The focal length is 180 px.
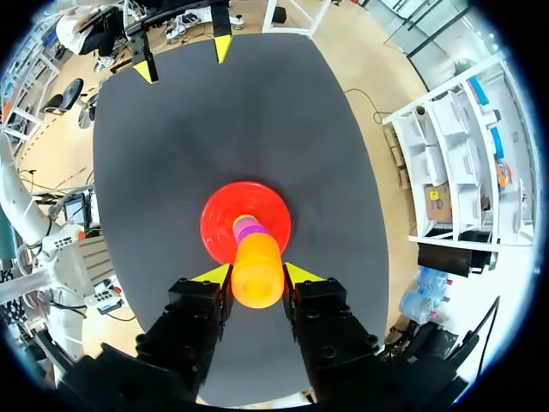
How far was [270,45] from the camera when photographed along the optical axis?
374 millimetres

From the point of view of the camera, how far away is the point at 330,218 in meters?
0.375

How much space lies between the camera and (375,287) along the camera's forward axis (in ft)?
1.284

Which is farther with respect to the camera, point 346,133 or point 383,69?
point 383,69

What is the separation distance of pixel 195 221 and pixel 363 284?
43.4 cm

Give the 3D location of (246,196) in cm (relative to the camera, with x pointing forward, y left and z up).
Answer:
(33.0, 3.2, 0.8)

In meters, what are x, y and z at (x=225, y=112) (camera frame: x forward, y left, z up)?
(0.350, 0.083, 0.187)

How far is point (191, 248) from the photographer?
13.01 inches

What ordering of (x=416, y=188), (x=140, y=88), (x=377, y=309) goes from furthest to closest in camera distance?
(x=416, y=188) → (x=377, y=309) → (x=140, y=88)

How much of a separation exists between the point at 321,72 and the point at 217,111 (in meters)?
0.308

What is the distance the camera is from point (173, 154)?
0.331 meters

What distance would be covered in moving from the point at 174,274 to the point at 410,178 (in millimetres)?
1645

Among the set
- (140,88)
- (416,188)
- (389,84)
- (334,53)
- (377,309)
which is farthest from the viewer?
(389,84)

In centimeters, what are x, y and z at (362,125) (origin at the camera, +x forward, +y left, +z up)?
(123.5, -80.3, 61.0)

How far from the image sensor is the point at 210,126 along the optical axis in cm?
34.5

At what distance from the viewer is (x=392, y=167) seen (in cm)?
125.3

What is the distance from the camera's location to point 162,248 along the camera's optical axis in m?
0.321

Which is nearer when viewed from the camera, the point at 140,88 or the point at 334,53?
the point at 140,88

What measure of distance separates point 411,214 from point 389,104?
3.601ft

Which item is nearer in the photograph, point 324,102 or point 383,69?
point 324,102

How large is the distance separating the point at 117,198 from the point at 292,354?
1.893 feet

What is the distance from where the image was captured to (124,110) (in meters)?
0.311

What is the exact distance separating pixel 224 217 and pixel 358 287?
0.377 metres
